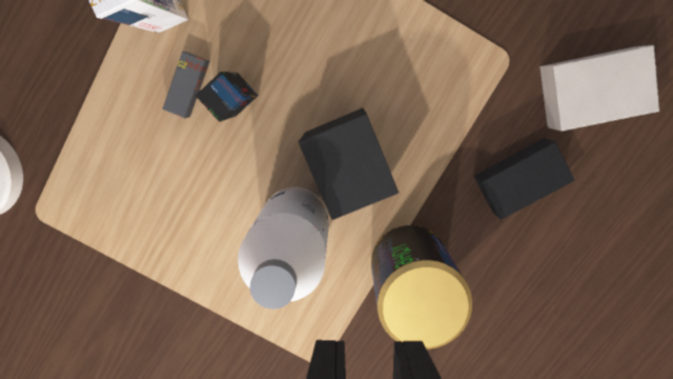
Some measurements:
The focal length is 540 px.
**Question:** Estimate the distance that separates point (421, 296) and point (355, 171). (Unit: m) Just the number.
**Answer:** 0.109

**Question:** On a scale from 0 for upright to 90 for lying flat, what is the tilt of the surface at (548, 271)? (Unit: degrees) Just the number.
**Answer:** 90

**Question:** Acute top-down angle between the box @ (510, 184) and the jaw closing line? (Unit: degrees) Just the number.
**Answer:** 30

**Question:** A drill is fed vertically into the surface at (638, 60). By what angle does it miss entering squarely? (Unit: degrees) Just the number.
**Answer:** 0

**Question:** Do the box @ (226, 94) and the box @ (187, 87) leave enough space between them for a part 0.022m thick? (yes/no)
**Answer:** No.

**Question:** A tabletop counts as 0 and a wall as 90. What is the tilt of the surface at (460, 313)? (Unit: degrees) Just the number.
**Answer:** 0

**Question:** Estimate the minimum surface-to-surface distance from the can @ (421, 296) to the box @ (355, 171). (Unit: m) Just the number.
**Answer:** 0.048

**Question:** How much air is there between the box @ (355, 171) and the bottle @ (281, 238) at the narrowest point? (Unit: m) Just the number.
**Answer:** 0.010

